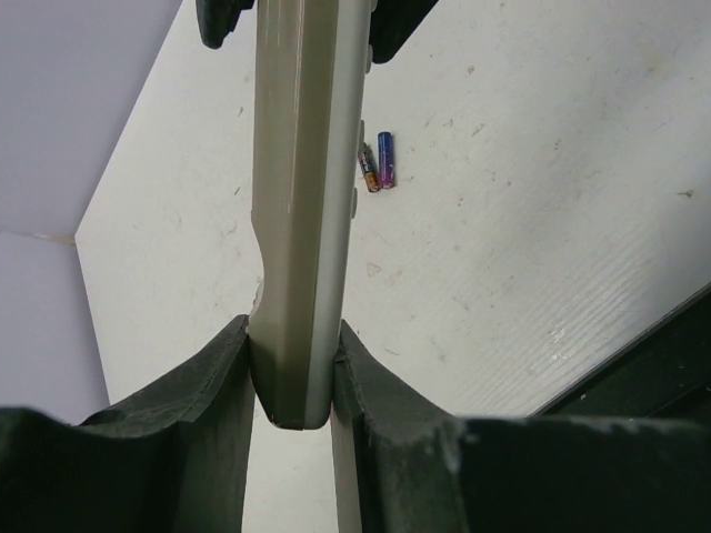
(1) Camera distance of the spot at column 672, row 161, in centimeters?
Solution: 25.0 cm
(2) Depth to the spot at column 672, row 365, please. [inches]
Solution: 9.5 in
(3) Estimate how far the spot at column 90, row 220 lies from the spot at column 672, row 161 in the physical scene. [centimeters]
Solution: 84.2 cm
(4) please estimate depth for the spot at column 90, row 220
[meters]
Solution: 0.812 m
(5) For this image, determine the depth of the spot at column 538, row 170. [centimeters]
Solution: 29.5 cm
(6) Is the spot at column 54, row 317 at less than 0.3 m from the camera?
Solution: No
